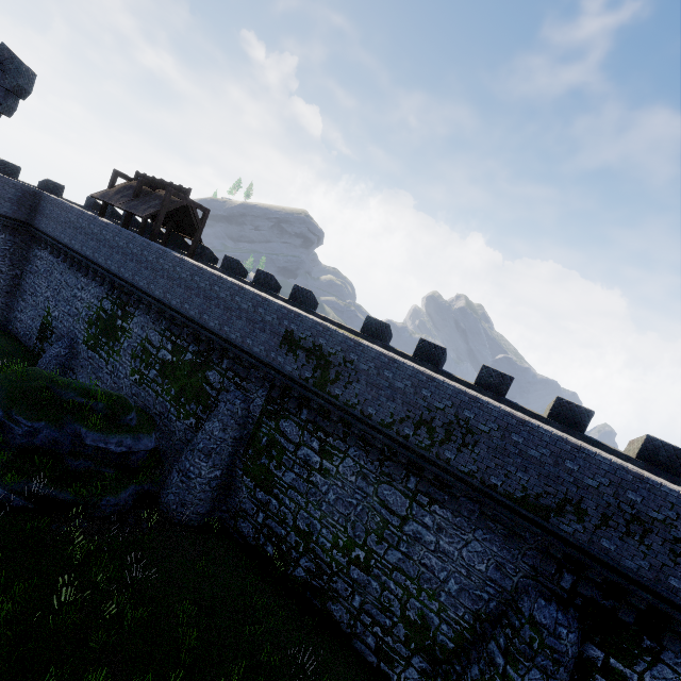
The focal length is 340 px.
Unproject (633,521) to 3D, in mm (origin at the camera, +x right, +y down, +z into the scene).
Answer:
(7775, 4812, 9031)

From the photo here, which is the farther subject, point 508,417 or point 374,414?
point 374,414

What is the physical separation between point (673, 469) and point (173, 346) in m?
21.8

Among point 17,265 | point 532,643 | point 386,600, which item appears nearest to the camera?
point 532,643

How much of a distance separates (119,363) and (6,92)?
56.7ft

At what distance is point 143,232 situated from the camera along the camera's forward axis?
83.6ft

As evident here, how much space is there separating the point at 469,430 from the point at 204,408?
12.3 m

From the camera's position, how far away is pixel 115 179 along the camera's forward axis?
22.7 metres

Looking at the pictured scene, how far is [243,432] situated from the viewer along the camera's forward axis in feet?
50.9

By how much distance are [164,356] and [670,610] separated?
69.4 ft

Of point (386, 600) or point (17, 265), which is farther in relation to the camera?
point (17, 265)

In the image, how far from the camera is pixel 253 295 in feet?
50.4

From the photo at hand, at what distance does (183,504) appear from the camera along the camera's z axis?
14.6m

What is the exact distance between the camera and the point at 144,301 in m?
18.9

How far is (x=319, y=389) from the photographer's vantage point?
13.5 metres

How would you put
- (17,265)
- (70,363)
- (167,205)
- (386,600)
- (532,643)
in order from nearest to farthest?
(532,643), (386,600), (167,205), (70,363), (17,265)

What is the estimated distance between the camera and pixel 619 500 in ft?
30.2

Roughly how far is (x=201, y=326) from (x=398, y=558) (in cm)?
1302

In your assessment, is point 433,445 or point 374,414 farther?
point 374,414

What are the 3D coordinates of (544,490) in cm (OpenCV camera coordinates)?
(596, 437, 995)

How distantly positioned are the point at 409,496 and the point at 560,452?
199 inches

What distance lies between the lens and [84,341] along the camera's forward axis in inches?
854

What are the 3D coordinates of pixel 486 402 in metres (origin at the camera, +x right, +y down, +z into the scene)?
(4.65, 1.98, 10.82)
